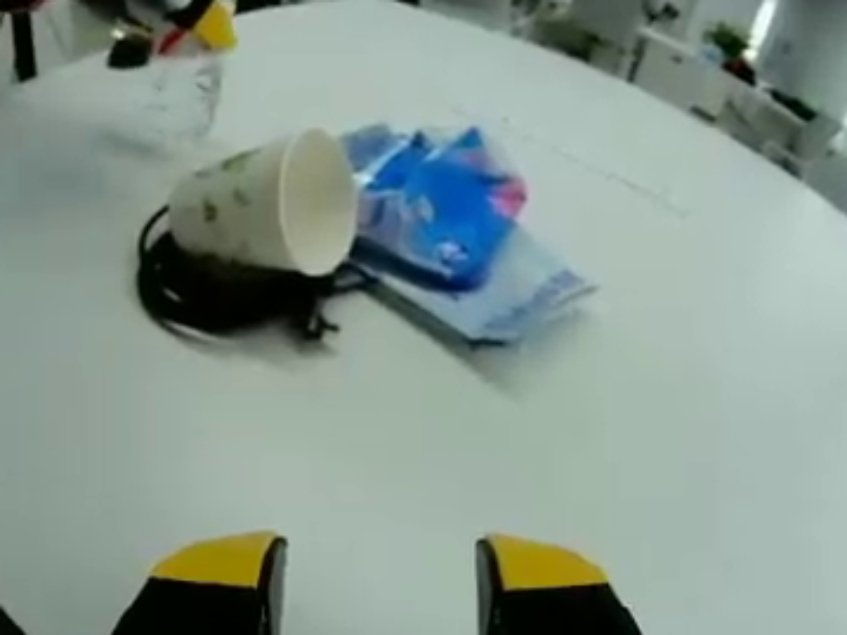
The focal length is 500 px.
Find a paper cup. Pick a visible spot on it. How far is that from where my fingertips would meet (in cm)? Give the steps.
Where the fingertips would meet: at (410, 505), depth ≈ 12.8 cm
Paper cup: at (274, 206), depth ≈ 21.2 cm
Ahead = object depth - fingertip depth = 21.2 - 12.8 = 8.4 cm
Right of the fingertips ≈ -5.2 cm
Down from the fingertips ≈ -9.7 cm
Total distance = √(ahead² + right² + down²) = √(8.4² + (-5.2)² + (-9.7)²) = 13.8 cm
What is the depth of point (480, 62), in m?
0.716
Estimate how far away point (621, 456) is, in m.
0.226
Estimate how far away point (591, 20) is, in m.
2.218
